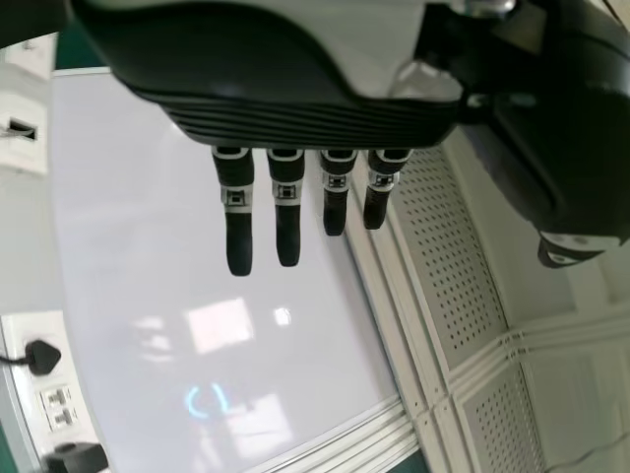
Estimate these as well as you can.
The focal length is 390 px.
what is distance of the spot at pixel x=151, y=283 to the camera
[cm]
42.8 centimetres.

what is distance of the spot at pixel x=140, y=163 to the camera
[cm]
47.2 centimetres.

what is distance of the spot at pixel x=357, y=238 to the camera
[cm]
59.8 centimetres.

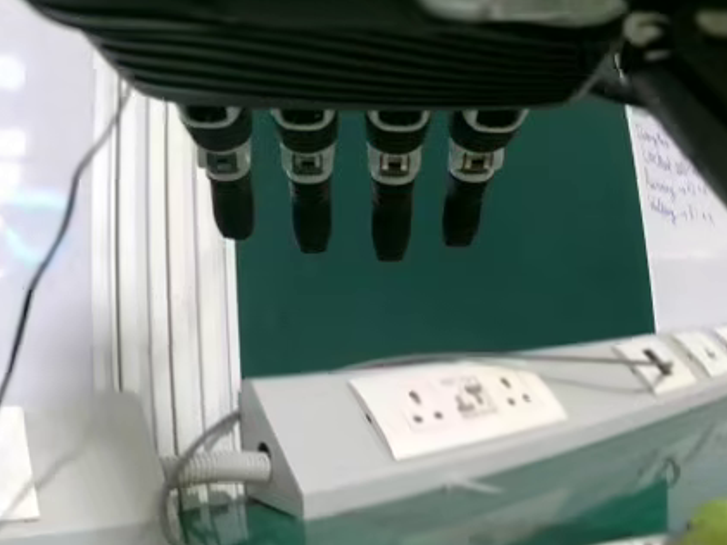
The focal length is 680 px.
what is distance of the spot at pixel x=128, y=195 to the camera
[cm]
43.5 centimetres.

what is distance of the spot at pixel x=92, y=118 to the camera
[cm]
42.9 centimetres.

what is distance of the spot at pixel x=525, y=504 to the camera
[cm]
40.9 centimetres.

